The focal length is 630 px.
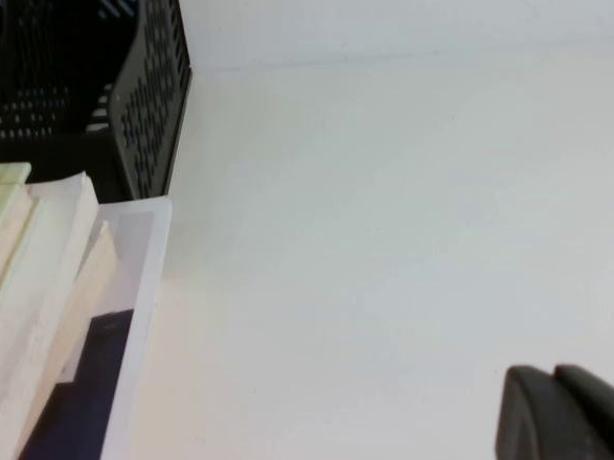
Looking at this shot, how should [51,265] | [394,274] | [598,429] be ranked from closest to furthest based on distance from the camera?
[598,429], [51,265], [394,274]

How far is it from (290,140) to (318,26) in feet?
0.483

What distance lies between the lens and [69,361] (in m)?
0.267

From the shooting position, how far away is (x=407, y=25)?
0.580 metres

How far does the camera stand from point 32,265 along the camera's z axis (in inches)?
10.16

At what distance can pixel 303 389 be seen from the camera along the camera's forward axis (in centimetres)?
30.6

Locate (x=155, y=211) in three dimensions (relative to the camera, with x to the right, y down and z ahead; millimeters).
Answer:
(-82, -10, 341)

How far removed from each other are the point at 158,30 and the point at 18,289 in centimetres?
26.6

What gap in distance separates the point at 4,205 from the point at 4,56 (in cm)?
18.3

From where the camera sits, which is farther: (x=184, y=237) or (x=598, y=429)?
(x=184, y=237)

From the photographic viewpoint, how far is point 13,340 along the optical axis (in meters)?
0.228

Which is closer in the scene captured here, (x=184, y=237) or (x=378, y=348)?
(x=378, y=348)

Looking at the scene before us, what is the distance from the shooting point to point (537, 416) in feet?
0.312

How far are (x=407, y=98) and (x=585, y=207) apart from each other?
0.590 ft

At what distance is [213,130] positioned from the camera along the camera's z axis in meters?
0.502

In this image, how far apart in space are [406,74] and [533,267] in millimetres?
255

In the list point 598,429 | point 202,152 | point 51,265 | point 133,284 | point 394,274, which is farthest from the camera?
point 202,152

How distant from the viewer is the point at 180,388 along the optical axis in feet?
1.015

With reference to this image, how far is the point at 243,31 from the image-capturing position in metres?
0.574

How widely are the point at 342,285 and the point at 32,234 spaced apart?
0.166 metres

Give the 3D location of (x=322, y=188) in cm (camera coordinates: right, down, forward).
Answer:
(1.1, -2.8, 43.4)

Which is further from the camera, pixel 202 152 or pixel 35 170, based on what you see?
pixel 202 152

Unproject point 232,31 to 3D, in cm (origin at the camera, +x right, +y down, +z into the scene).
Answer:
(-6.7, -17.8, 57.4)
